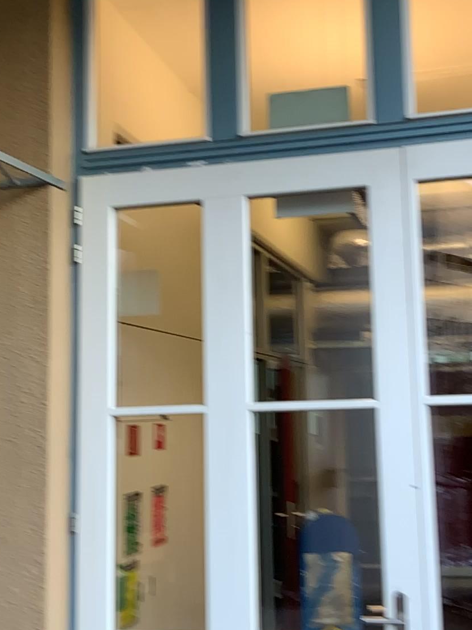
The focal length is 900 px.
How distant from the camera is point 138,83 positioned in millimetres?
4269

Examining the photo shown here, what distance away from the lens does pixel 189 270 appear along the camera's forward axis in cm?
407

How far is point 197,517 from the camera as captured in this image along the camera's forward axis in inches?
185

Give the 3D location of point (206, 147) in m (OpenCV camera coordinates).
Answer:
(-0.11, -0.63, 3.38)

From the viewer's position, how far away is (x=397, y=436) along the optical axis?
301 cm

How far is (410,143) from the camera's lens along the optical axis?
3.12 metres

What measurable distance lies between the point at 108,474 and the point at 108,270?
758 mm

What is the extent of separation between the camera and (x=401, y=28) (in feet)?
10.7

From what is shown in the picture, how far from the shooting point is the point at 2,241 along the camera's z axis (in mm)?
3408

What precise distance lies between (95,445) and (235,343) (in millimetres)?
626

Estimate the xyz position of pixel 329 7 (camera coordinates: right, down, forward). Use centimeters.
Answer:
(44, -145, 419)

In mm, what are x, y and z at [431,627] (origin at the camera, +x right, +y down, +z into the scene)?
(633, 1010, 2933)

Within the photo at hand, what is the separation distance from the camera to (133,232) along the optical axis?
418 centimetres

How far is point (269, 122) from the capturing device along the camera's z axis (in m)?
3.38
